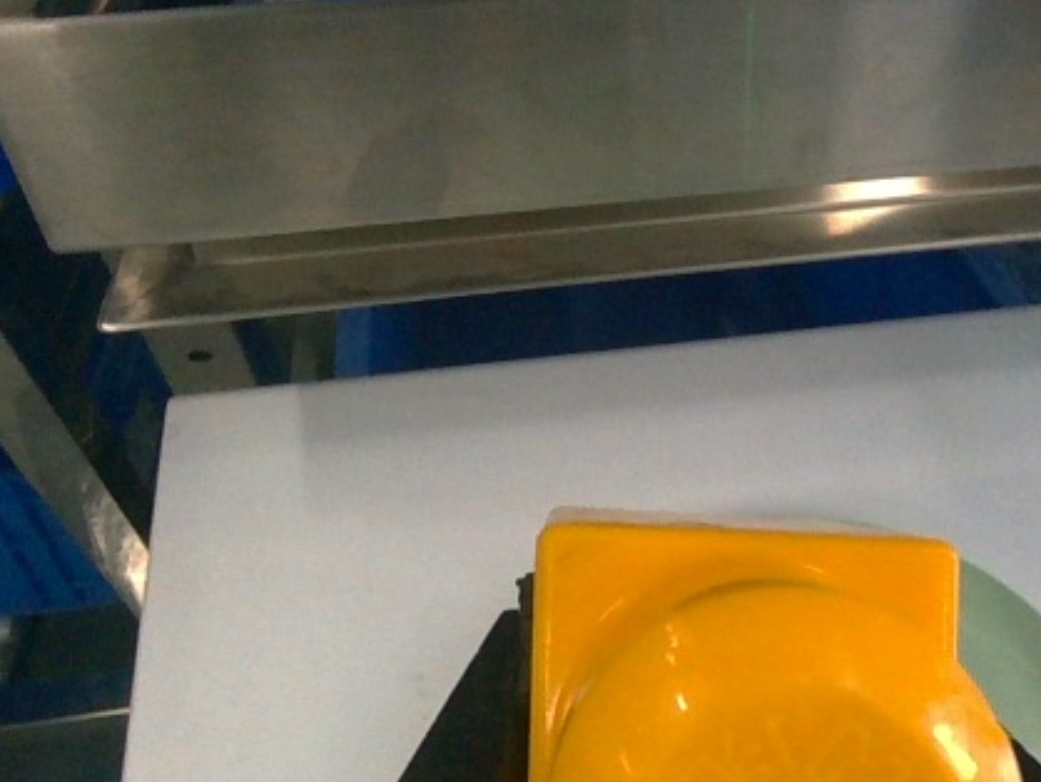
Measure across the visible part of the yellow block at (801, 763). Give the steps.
Real size ≈ 3.1 cm
Endpoints: (532, 756), (1017, 769)
Size in pixels = sqrt((1017 - 532)^2 + (769 - 756)^2) = 485 px
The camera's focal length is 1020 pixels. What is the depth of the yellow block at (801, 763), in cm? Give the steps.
Depth = focal length * real size / size in pixels = 1020 * 3.1 / 485 = 6.5 cm
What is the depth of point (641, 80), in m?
0.287
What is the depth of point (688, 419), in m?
0.407
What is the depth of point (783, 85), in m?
0.296
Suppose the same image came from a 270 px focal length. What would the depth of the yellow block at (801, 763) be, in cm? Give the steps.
Depth = focal length * real size / size in pixels = 270 * 3.1 / 485 = 1.7 cm
